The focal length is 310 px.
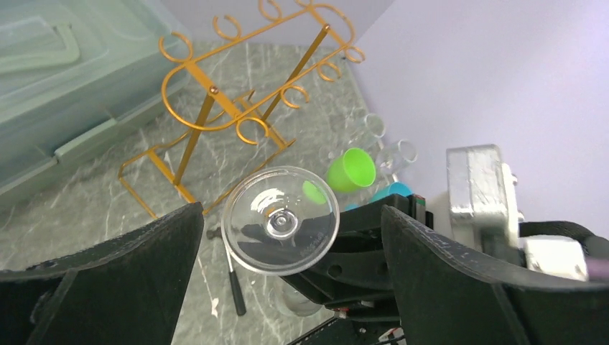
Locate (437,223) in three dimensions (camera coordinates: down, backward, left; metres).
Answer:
(0.029, -0.184, -0.080)

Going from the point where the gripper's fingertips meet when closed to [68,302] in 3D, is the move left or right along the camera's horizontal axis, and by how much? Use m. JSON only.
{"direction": "left", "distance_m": 0.044}

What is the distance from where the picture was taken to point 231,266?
58.8 centimetres

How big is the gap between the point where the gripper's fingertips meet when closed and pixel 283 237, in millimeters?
41

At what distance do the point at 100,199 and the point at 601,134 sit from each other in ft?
3.033

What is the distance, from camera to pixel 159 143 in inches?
23.99

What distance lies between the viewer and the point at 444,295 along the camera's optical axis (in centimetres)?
8.1

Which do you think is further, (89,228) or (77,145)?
(89,228)

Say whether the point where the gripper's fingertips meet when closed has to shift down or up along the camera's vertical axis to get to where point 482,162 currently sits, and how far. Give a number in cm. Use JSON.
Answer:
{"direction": "up", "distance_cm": 2.3}

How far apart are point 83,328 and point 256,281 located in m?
0.569

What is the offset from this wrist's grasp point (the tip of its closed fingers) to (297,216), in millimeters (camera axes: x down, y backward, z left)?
(8, -40, -2)

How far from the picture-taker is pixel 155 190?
575 mm

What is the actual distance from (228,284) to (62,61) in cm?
43.0

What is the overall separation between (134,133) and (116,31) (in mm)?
219

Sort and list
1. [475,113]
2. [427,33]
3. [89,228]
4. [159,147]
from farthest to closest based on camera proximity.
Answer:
[427,33] > [475,113] > [159,147] > [89,228]

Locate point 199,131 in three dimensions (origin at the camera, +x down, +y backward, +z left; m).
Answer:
(-0.054, -0.393, 0.133)

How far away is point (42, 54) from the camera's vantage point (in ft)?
1.187

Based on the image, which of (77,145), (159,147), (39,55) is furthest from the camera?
(159,147)

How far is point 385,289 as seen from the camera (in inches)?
6.74

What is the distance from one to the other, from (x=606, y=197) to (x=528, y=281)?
30.01 inches

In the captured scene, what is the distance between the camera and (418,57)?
33.49 inches

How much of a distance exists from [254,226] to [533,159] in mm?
730

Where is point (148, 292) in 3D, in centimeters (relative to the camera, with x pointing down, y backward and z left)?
(3.8, -9.8, 5.0)

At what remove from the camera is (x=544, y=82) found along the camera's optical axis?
63.9 cm

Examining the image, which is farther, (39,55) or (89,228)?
(89,228)

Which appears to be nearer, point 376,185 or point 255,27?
point 255,27

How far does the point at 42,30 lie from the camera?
37.1 cm
